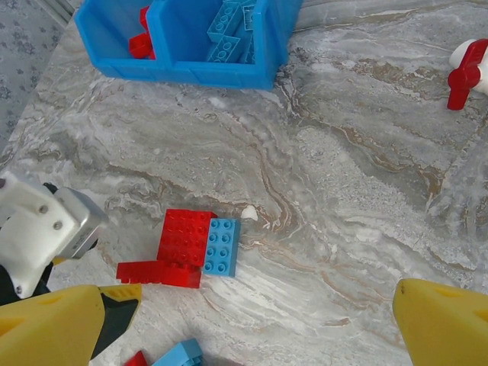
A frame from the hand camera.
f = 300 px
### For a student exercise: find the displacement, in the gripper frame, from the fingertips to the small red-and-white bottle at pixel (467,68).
right: 0.217 m, up: 0.051 m, forward: 0.239 m

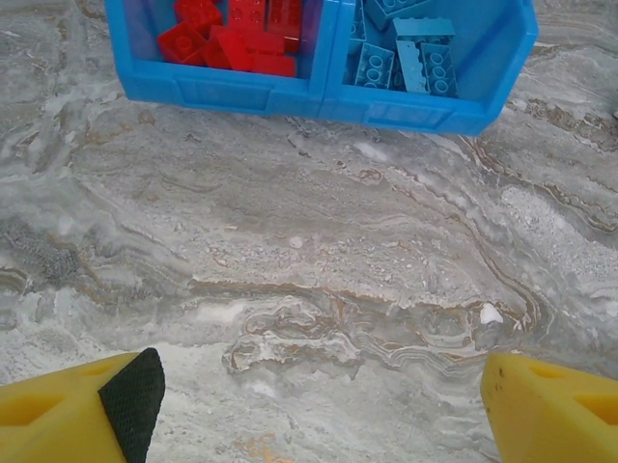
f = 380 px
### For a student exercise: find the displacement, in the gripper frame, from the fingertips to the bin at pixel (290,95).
left: 0.022 m, up: 0.041 m, forward: 0.242 m

